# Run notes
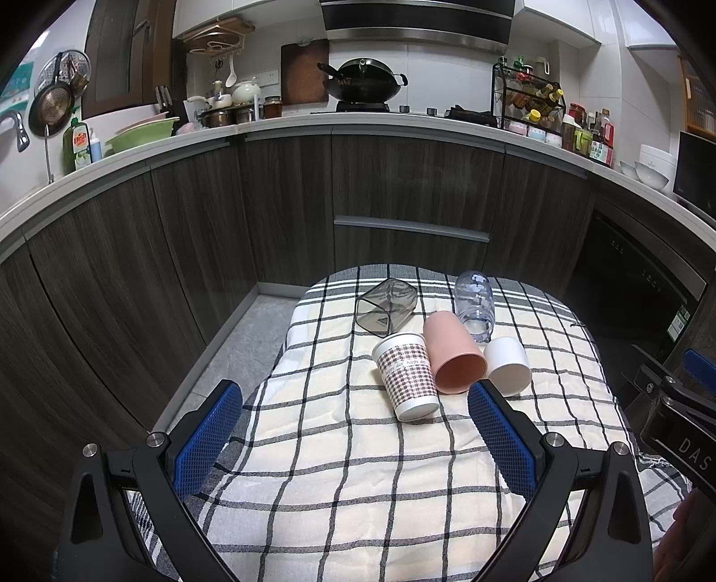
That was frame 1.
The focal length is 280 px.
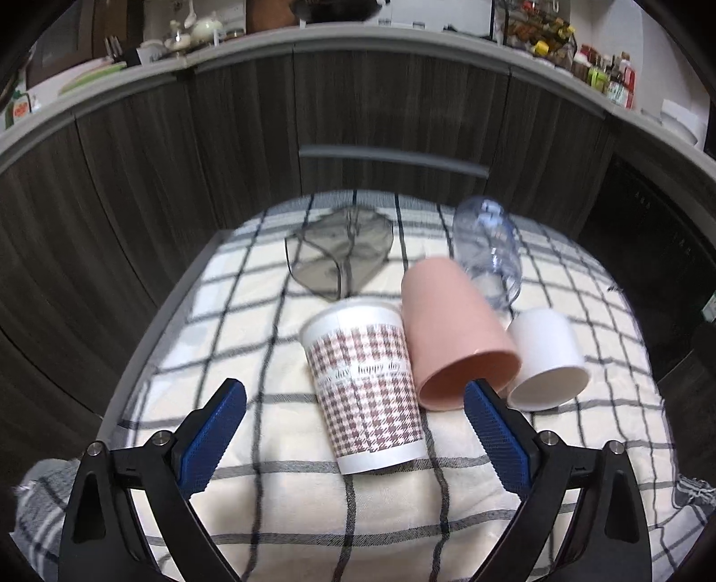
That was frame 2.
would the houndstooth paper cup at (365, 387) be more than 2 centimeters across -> Yes.
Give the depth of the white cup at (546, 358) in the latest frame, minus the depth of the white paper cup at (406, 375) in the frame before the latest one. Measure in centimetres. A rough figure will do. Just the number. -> -15
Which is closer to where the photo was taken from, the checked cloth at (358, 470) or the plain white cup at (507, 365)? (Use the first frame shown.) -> checked cloth
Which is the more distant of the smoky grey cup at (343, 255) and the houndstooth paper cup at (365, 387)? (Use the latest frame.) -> smoky grey cup
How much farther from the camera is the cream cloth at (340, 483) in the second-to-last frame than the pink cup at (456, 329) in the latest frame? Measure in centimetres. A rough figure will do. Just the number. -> 9
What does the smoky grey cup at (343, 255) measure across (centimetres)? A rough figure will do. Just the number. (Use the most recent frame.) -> 11
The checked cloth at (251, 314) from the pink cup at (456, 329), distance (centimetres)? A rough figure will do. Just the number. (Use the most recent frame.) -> 18
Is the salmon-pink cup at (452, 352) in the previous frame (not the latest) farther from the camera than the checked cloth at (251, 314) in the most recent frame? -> Yes.
